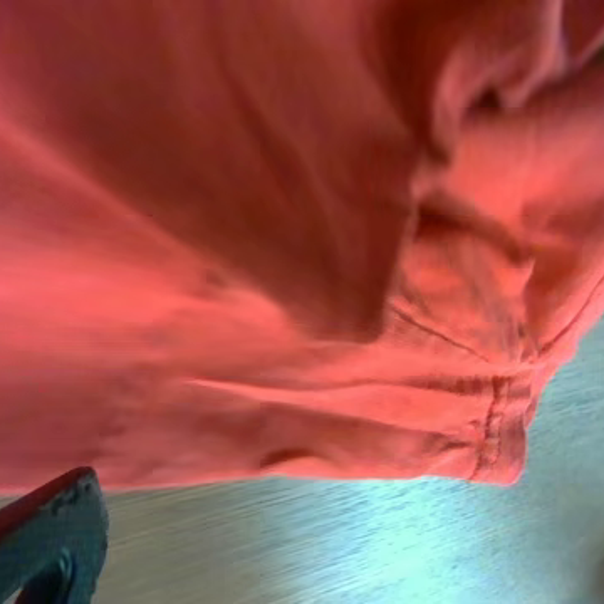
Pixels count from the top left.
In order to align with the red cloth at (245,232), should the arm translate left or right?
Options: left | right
left

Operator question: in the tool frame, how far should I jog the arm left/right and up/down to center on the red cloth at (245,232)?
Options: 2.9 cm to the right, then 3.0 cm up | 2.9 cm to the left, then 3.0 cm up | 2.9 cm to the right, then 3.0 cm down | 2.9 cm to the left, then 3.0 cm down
2.9 cm to the left, then 3.0 cm up

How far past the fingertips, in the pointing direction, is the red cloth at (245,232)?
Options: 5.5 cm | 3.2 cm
5.5 cm

